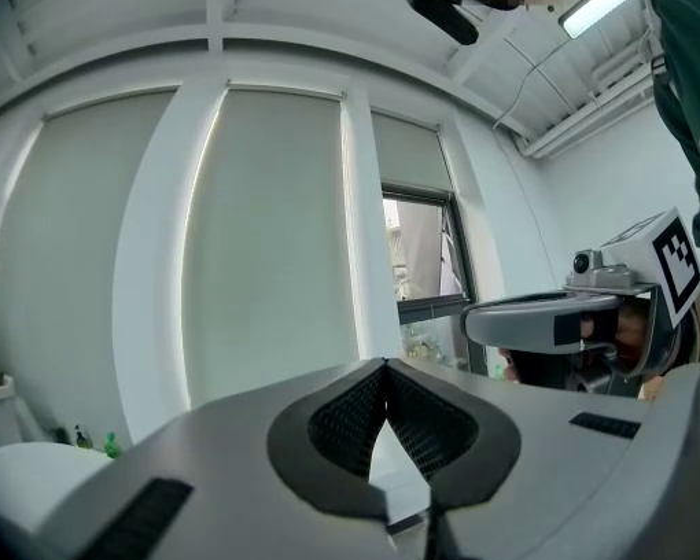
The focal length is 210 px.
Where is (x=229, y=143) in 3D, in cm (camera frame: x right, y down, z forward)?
(-66.2, -69.8, 90.9)

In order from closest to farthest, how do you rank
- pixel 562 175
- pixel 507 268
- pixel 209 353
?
pixel 209 353
pixel 507 268
pixel 562 175

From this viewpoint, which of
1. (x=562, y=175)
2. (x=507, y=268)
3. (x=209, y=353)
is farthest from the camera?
(x=562, y=175)

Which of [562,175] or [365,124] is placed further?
[562,175]

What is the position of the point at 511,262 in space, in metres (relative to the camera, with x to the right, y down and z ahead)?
(1.023, -0.093, 1.079)

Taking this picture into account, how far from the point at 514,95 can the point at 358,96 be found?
156.4 cm

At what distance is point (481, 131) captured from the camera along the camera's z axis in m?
1.301

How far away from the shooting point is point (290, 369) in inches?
33.61

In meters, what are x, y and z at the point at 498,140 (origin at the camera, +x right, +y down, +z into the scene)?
(1.366, -1.307, 1.376)

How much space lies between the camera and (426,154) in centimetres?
129.0

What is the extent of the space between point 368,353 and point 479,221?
3.488 feet

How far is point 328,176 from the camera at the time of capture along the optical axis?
3.343 ft

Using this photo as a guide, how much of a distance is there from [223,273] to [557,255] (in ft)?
8.152

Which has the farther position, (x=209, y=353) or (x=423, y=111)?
(x=423, y=111)

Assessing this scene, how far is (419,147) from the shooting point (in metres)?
1.282

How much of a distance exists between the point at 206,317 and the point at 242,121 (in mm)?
1042

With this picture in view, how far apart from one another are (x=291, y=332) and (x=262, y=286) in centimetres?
23.2

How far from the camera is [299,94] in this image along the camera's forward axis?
104.8cm

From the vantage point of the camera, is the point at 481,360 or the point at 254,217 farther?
the point at 481,360

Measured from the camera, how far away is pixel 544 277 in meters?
1.189

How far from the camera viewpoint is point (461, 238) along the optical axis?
4.226ft

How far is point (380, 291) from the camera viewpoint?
31.45 inches

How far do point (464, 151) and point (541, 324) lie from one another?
62.68 inches
